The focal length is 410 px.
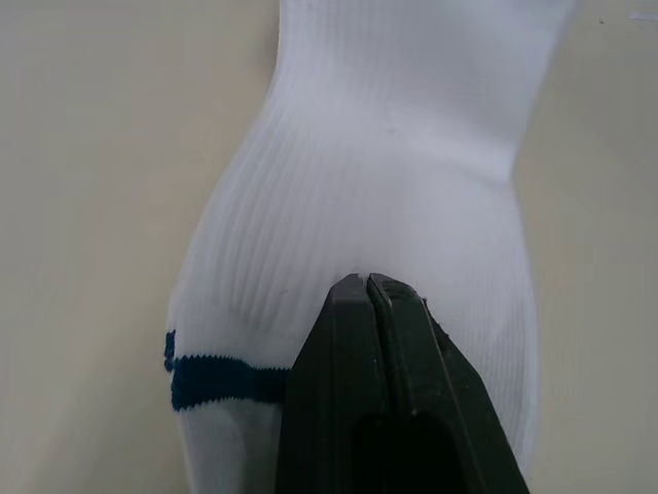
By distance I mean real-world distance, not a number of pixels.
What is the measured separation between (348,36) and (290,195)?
2.17 inches

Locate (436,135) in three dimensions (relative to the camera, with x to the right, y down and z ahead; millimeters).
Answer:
(32, -33, 122)

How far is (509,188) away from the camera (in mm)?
120

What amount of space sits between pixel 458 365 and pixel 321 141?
0.235ft

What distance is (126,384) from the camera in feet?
0.292

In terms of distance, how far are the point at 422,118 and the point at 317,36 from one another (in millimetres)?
40

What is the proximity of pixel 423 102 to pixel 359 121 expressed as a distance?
0.073ft

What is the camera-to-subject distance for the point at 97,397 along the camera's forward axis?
3.62 inches

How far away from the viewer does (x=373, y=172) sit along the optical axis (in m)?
0.113

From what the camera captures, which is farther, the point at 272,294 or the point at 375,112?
the point at 375,112

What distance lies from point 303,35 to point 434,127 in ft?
0.157

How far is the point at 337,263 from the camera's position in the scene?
0.099 m

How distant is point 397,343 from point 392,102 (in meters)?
0.083

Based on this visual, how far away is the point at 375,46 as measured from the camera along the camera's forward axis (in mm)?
122

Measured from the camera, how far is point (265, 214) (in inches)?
3.91

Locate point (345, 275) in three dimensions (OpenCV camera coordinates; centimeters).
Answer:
(0.4, 0.7, 9.8)

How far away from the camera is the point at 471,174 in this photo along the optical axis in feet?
0.394

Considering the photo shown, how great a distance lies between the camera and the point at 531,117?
13.0 centimetres

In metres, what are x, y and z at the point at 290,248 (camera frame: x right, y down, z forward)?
(-0.009, 0.001, 0.097)

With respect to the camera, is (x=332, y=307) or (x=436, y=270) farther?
(x=436, y=270)

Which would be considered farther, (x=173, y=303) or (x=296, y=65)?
(x=296, y=65)
